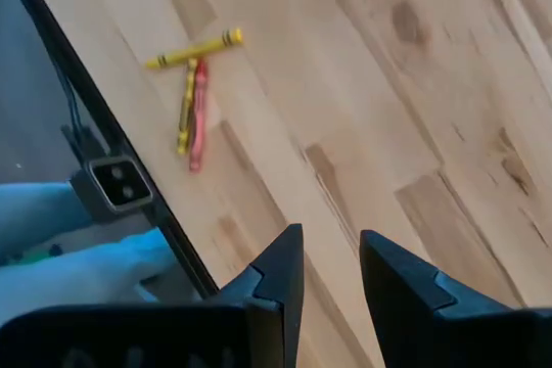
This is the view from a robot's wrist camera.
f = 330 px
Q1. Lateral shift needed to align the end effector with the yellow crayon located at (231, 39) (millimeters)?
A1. Left: 72 mm.

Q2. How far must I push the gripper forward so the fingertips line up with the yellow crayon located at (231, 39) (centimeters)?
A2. ~18.8 cm.

